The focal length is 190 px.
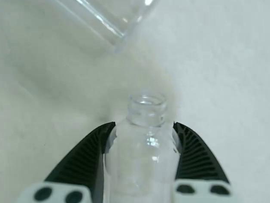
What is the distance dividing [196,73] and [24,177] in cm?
14.6

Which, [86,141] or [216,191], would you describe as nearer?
[216,191]

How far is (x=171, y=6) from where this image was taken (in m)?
0.099

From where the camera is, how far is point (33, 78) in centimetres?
11.7

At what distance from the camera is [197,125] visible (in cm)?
12.6

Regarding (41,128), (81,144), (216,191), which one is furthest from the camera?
(41,128)

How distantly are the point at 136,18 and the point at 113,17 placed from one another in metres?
0.012

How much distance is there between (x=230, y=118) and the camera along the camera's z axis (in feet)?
0.403

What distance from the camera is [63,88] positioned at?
0.389ft

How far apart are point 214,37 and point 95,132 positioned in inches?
3.34

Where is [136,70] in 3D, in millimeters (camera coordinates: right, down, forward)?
(1, -18, 113)

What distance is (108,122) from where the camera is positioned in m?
0.127

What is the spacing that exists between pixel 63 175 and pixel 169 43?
0.273 ft

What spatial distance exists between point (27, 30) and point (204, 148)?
0.371 feet

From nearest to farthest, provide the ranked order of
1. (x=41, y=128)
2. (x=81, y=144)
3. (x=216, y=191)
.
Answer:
(x=216, y=191), (x=81, y=144), (x=41, y=128)

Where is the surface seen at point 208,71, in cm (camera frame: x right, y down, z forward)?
(4.3, -1.7, 11.2)

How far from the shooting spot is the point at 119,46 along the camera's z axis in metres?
0.108

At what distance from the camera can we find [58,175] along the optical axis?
8.3 centimetres

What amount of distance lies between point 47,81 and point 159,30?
7.2 cm

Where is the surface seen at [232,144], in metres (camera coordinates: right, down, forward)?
(0.066, 0.029, 0.131)

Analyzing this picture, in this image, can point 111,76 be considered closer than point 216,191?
No

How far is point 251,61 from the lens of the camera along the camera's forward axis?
0.109 metres

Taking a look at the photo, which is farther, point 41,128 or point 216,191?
point 41,128
